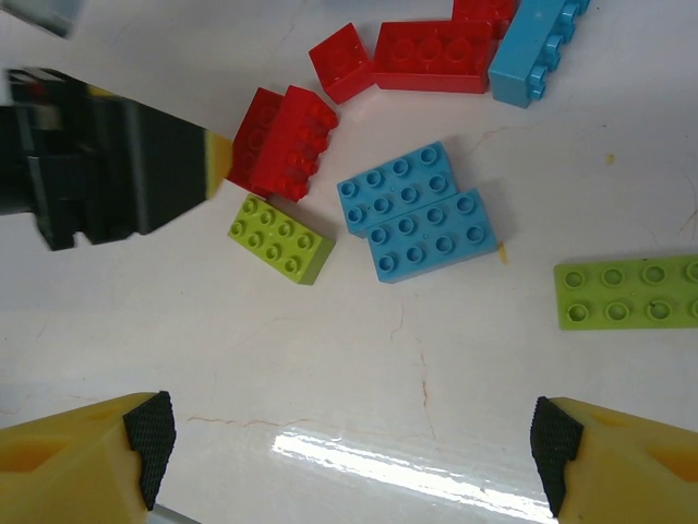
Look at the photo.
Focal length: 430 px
**Someone wants to drag the light blue lego @ (541, 26) to the small green lego @ (297, 251). Do they drag it right or left in the picture?**
left

**The light blue lego @ (541, 26) is the destination. Which way should the red lego @ (340, 59) be pushed: left or right?**
right

**If the robot's other arm moved the blue brick @ (449, 231) into line with this gripper, toward which side of the image would it move it?**
left

**Does the gripper overshoot the small green lego @ (297, 251) with its fingertips when it advances 0.1m in its pointing direction? Answer yes or no.**
no

**To steer the gripper toward the red lego @ (340, 59), which vertical direction in the image is correct?**
up

**is the small green lego @ (297, 251) down or up from the light blue lego @ (541, 26) in the frame**
down

**Taking the red lego @ (340, 59) as the starting point, is the blue brick @ (449, 231) up or down in the frame?**
down

